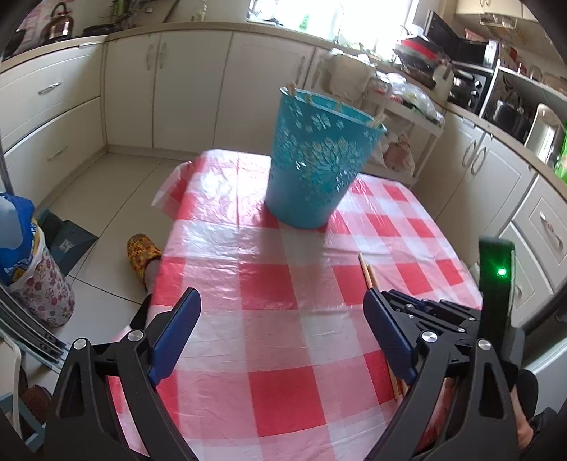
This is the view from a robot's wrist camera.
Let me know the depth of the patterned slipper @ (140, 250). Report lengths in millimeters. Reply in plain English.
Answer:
The patterned slipper @ (140, 250) appears at a camera distance of 563 millimeters.
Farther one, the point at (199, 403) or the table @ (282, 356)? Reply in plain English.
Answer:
Of the point at (199, 403) and the table @ (282, 356), the more remote from the camera is the table @ (282, 356).
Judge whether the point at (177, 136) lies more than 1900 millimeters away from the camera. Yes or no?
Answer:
no
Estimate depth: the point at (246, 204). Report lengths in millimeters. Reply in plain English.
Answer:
Measured from the camera, the point at (246, 204) is 306 millimeters away.
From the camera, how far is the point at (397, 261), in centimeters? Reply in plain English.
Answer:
The point at (397, 261) appears at a camera distance of 30.0 centimeters.
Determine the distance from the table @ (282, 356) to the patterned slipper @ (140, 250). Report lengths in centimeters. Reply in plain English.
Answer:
The vector from the table @ (282, 356) to the patterned slipper @ (140, 250) has a length of 58.6 centimeters.
